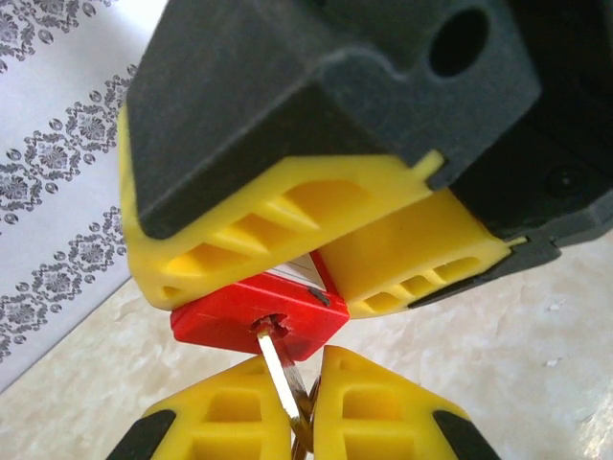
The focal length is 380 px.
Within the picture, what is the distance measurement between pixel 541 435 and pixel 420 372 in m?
0.10

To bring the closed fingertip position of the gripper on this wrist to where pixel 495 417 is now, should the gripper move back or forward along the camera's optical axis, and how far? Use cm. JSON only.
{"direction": "forward", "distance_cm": 19.7}

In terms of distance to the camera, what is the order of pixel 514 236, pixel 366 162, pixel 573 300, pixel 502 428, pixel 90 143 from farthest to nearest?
1. pixel 90 143
2. pixel 573 300
3. pixel 502 428
4. pixel 514 236
5. pixel 366 162

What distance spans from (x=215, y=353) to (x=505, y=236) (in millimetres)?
415

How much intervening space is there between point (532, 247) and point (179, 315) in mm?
70

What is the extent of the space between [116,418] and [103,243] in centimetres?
24.6

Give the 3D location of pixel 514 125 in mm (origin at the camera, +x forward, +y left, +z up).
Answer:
(68, -39, 20)

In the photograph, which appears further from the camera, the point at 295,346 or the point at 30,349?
the point at 30,349

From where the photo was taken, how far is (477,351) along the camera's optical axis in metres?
0.33

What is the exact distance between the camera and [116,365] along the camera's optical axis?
1.575 feet

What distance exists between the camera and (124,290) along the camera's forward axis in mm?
575

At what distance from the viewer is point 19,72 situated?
0.43m

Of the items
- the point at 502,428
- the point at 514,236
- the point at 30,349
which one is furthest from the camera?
the point at 30,349

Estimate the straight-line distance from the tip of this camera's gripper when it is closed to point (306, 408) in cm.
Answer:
2.0

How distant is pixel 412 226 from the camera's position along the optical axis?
8.0 cm

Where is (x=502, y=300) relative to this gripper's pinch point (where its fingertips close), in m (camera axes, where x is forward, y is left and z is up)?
(0.254, -0.187, -0.028)

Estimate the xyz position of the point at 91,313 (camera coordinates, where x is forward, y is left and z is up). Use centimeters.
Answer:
(56.9, 31.7, -12.3)

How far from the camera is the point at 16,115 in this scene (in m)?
0.44

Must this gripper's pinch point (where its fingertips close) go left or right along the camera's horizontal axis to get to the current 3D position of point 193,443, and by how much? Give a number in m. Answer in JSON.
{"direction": "left", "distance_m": 0.017}

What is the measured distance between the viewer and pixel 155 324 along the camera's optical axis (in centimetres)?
50.1

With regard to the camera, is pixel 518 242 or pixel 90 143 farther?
pixel 90 143

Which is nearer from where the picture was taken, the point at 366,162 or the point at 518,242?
the point at 366,162

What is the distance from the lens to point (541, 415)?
280mm

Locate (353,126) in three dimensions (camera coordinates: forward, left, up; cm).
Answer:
(3.6, -0.5, 1.0)

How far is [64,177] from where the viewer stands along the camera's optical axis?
0.49 meters

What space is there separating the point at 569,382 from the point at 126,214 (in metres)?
0.35

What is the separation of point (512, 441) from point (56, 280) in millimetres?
570
